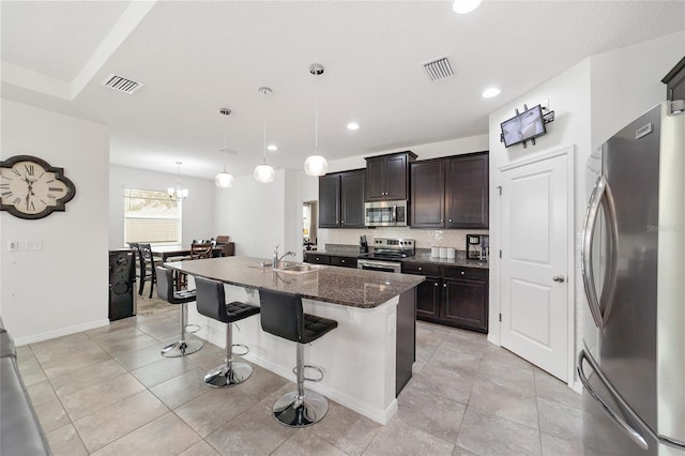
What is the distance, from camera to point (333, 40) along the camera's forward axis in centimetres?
199

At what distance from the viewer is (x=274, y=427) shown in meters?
1.85

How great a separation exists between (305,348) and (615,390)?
193 cm

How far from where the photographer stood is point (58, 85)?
2.92m

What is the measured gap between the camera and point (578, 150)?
7.61 feet

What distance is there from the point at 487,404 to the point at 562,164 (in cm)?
216

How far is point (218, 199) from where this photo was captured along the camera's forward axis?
26.1 feet

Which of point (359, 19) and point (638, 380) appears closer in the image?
point (638, 380)

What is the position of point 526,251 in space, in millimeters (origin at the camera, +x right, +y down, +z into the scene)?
(1918, 240, 2811)

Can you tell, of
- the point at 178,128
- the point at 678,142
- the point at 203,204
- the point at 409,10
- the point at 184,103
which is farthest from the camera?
the point at 203,204

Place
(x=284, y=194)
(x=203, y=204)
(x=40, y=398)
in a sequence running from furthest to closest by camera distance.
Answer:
(x=203, y=204), (x=284, y=194), (x=40, y=398)

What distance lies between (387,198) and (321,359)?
9.75 ft

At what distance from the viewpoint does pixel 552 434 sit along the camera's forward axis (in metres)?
1.81

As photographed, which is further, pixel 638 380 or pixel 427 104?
pixel 427 104

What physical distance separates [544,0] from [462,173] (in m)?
2.34

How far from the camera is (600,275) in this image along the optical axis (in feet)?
4.12

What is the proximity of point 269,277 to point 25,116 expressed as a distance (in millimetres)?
3539

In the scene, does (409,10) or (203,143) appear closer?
(409,10)

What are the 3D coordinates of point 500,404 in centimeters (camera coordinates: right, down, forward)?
(124, 138, 211)

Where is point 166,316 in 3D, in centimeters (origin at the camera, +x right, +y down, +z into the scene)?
(-267, 134, 408)

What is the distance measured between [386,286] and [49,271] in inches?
161

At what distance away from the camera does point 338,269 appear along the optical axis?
2.95 meters

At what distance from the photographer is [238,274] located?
2564 millimetres
